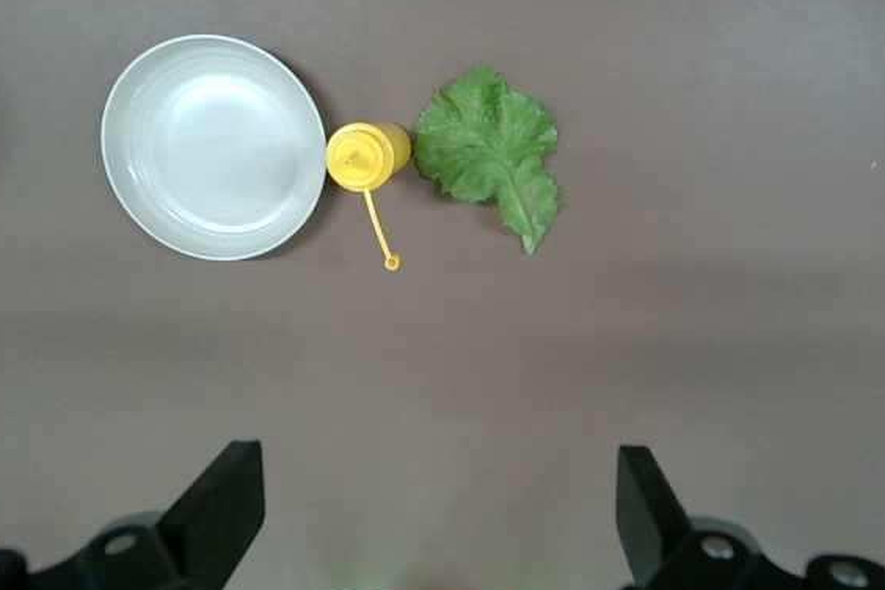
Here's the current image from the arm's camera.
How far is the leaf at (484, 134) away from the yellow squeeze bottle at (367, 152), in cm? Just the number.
16.3
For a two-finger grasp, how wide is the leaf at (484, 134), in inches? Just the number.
5.7
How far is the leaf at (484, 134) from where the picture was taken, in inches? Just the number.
21.5
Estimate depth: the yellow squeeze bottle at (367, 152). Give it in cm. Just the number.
40.8
